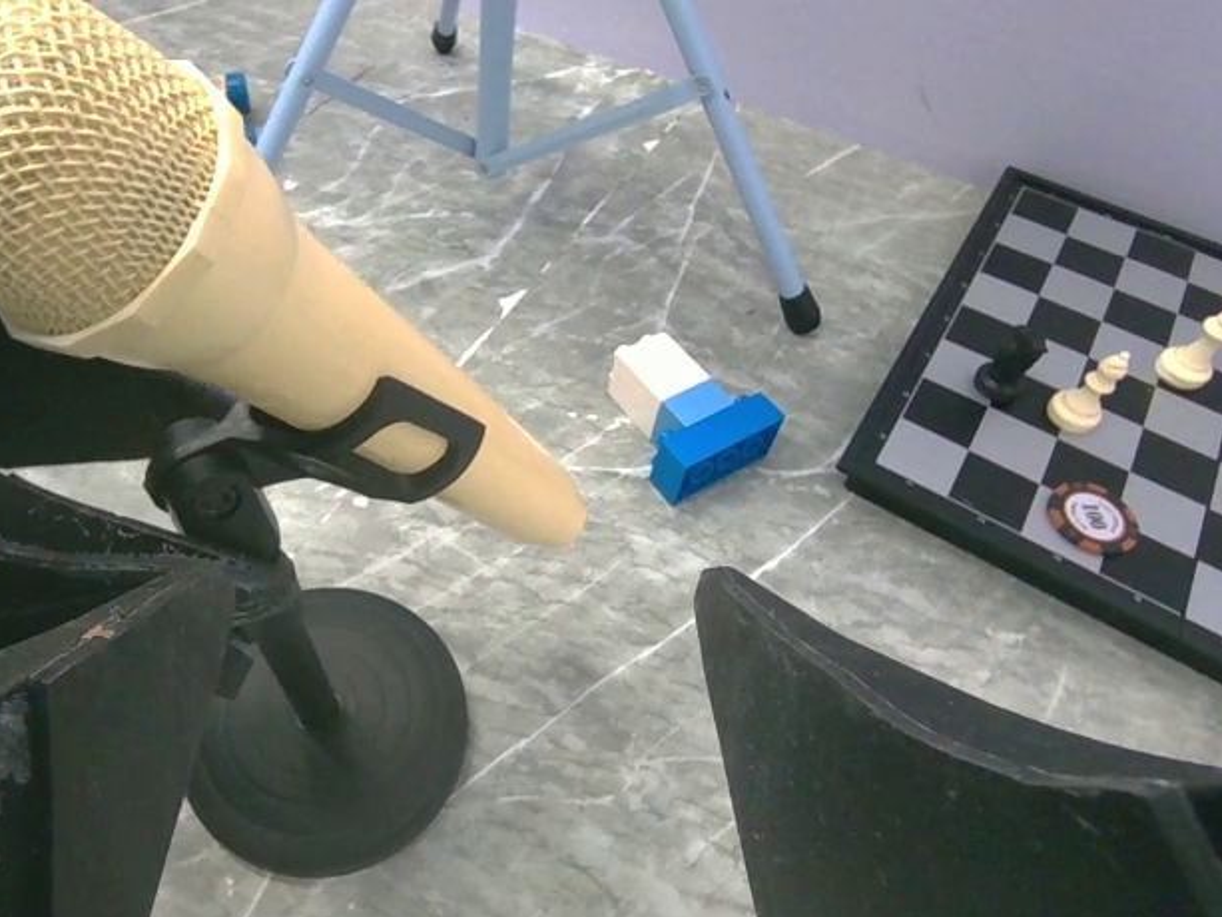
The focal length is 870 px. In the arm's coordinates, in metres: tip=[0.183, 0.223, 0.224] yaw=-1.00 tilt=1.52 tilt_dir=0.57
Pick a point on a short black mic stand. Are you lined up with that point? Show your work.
Short black mic stand: at (335, 738)
Going straight down, the gripper lands at: (467, 878)
Offset right in the picture ~ -0.052 m
Offset up in the picture ~ 0.047 m
Picture right, in the arm's axes = (cos(yaw), sin(yaw)) = (cos(-1.00), sin(-1.00)) = (0.540, -0.841)
Picture up, in the arm's axes = (-sin(yaw), cos(yaw)) = (0.841, 0.540)
Move = offset right * picture right + offset up * picture up = -0.052 * (0.540, -0.841) + 0.047 * (0.841, 0.540) = (0.011, 0.069) m
New position = tip + move = (0.183, 0.223) + (0.011, 0.069) = (0.194, 0.292) m
Length of the move = sqrt(0.011**2 + 0.069**2) = 0.070 m
Lined up (within 0.02 m)? 0.070 >= 0.02, so no
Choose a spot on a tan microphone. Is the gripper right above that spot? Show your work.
Tan microphone: at (54, 164)
Going straight down, the gripper lands at: (467, 878)
Offset right in the picture ~ -0.061 m
Offset up in the picture ~ 0.039 m
Picture right, in the arm's axes = (cos(yaw), sin(yaw)) = (cos(-1.00), sin(-1.00)) = (0.540, -0.841)
Picture up, in the arm's axes = (-sin(yaw), cos(yaw)) = (0.841, 0.540)
Move = offset right * picture right + offset up * picture up = -0.061 * (0.540, -0.841) + 0.039 * (0.841, 0.540) = (0.000, 0.072) m
New position = tip + move = (0.183, 0.223) + (0.000, 0.072) = (0.183, 0.295) m
Length of the move = sqrt(0.000**2 + 0.072**2) = 0.072 m
Lined up (within 0.02 m)? 0.072 >= 0.02, so no
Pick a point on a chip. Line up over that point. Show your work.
Chip: at (1093, 519)
Going straight down, the gripper lands at: (467, 878)
Offset right in the picture ~ 0.292 m
Offset up in the picture ~ 0.153 m
Picture right, in the arm's axes = (cos(yaw), sin(yaw)) = (cos(-1.00), sin(-1.00)) = (0.540, -0.841)
Picture up, in the arm's axes = (-sin(yaw), cos(yaw)) = (0.841, 0.540)
Move = offset right * picture right + offset up * picture up = 0.292 * (0.540, -0.841) + 0.153 * (0.841, 0.540) = (0.286, -0.163) m
New position = tip + move = (0.183, 0.223) + (0.286, -0.163) = (0.469, 0.060) m
Length of the move = sqrt(0.286**2 + (-0.163)**2) = 0.329 m
Lined up before the move (within 0.02 m)? 0.329 >= 0.02, so no
